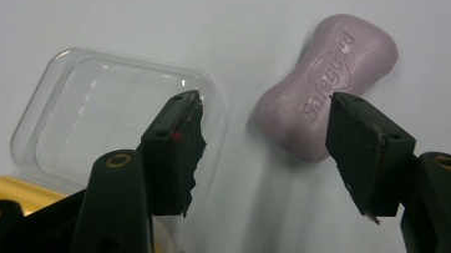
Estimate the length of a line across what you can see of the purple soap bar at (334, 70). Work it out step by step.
True size ≈ 8.5 cm
Edges: (280, 144), (369, 24)
Size in pixels = √((369 - 280)² + (144 - 24)²) = 149 px
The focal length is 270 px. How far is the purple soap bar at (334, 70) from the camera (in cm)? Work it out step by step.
Depth = focal length × true size / size in pixels = 270 × 8.5 / 149 = 15.4 cm
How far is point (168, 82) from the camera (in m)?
0.198
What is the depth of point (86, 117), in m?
0.201
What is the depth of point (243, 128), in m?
0.179
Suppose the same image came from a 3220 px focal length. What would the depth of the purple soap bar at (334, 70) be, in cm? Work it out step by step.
Depth = focal length × true size / size in pixels = 3220 × 8.5 / 149 = 183.7 cm
